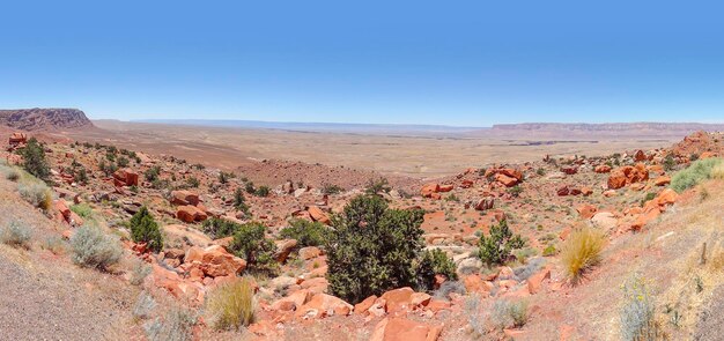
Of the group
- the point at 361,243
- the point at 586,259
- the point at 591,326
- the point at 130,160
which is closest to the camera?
the point at 591,326

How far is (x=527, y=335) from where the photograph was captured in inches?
223

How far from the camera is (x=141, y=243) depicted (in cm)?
1259

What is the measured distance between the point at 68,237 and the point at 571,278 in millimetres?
10103

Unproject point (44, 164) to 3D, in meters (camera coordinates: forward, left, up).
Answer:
(21.86, 16.42, 0.30)

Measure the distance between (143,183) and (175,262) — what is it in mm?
19915

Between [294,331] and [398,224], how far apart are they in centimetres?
404

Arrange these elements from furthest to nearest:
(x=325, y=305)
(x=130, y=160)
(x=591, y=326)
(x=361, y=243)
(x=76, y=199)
(x=130, y=160), (x=76, y=199), (x=361, y=243), (x=325, y=305), (x=591, y=326)

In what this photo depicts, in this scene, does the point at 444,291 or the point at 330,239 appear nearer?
the point at 444,291

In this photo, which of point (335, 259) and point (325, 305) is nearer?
point (325, 305)

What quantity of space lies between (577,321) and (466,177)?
3719cm

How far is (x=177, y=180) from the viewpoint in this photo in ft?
111

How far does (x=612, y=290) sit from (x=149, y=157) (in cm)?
4244

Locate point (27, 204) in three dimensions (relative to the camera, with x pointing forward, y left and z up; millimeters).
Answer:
(10336, 8188, -820)

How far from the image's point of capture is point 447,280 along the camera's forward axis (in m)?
10.6

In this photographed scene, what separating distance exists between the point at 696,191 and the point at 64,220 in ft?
51.6

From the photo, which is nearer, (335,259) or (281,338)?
(281,338)

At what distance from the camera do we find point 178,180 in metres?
33.8

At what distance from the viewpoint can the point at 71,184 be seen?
22.3 meters

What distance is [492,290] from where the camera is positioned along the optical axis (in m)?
9.06

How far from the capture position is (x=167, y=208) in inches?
883

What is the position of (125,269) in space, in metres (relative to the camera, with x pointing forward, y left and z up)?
(8.41, 4.71, -1.98)

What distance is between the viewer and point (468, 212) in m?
25.6
